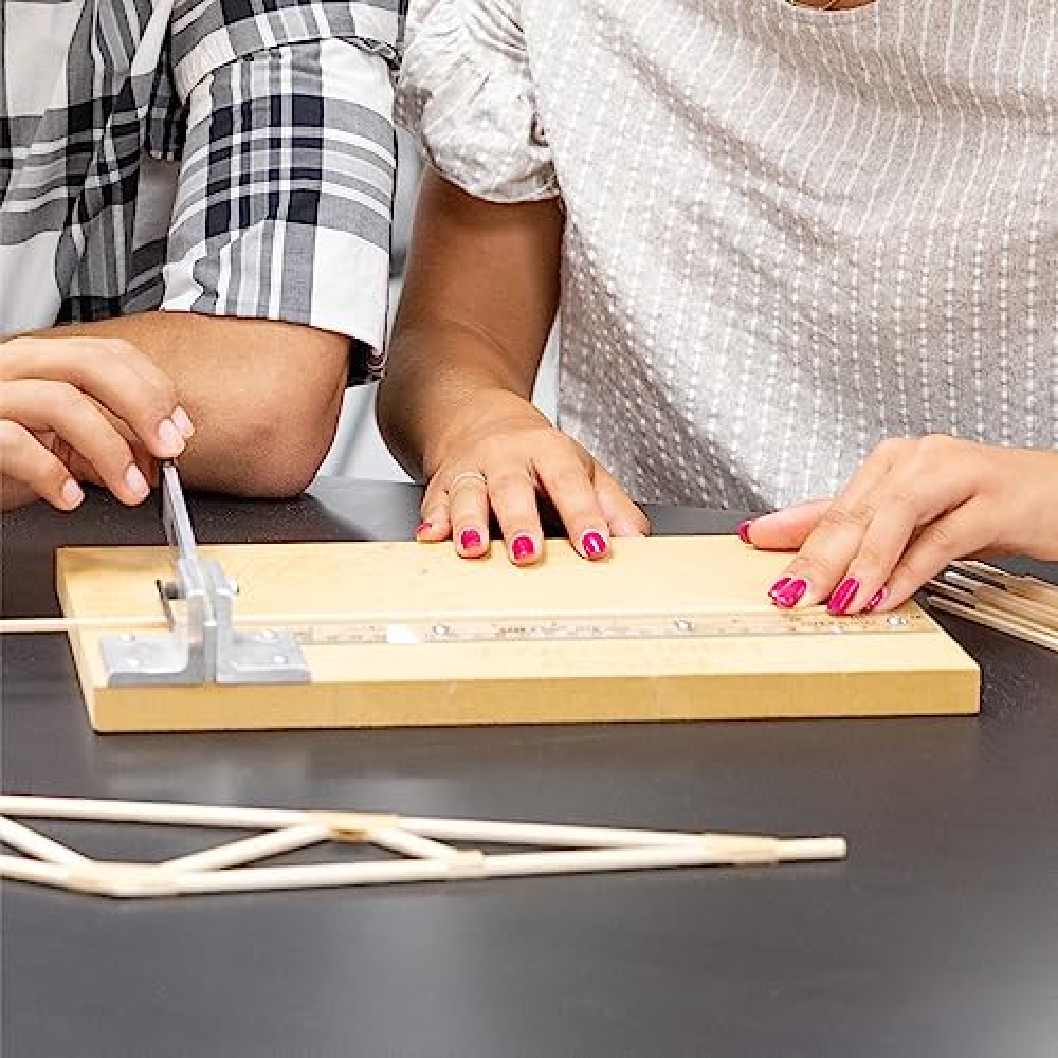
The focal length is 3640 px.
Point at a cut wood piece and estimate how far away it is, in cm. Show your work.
Position in the image: (521, 640)
Edge pixels: (77, 627), (972, 665)
Size in the image = √((972 − 77)² + (665 − 627)²) = 896 px
Real size ≈ 36.5 cm
Depth = focal length × real size / size in the image = 3640 × 36.5 / 896 = 148.3 cm
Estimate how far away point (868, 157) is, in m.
1.924
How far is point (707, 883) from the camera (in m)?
1.294
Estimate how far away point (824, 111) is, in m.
1.936
